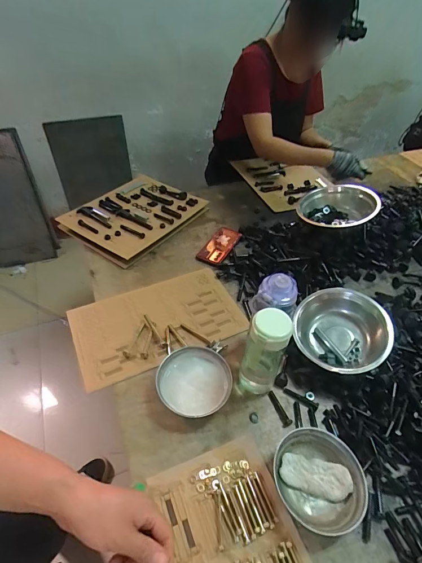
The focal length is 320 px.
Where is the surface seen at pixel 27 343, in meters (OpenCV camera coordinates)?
(-0.895, 0.305, 1.576)

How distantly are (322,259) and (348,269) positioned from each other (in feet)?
0.29

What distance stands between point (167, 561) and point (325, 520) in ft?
0.95

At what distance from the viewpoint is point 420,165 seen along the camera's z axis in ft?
5.37

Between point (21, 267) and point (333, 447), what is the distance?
1963mm

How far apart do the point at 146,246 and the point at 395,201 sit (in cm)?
87.3

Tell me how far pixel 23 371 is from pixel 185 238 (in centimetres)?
109.0

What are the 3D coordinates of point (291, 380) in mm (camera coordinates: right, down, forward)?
(170, 209, 682)

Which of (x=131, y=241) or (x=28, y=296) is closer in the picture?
(x=131, y=241)

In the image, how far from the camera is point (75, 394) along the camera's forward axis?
4.783 ft

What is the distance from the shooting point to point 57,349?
1555 millimetres

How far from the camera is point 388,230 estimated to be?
103.3 cm

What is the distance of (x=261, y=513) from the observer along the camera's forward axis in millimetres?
520

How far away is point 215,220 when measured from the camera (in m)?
1.12

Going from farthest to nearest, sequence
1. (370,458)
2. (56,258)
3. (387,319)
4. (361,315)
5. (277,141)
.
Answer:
(56,258) → (277,141) → (361,315) → (387,319) → (370,458)

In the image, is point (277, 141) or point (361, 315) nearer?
point (361, 315)

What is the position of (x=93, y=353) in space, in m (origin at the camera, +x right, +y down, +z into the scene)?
(-0.262, 0.161, 0.722)

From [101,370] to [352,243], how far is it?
0.80 metres

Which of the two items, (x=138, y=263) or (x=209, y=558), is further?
(x=138, y=263)

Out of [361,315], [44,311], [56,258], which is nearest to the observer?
[361,315]

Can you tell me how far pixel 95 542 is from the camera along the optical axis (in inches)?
13.28

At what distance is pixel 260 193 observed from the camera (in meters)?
1.26

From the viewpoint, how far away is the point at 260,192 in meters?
1.27
